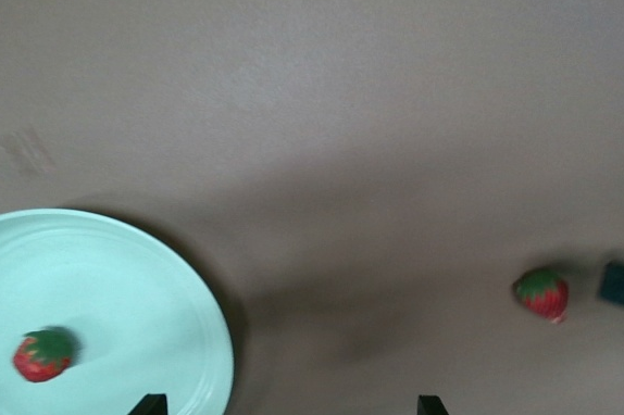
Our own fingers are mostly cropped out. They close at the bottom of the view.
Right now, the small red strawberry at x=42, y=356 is 18.4 centimetres from the gripper tips.
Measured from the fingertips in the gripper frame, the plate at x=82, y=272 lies 14.3 centimetres to the left, 3.5 centimetres up and 10.8 centimetres forward.
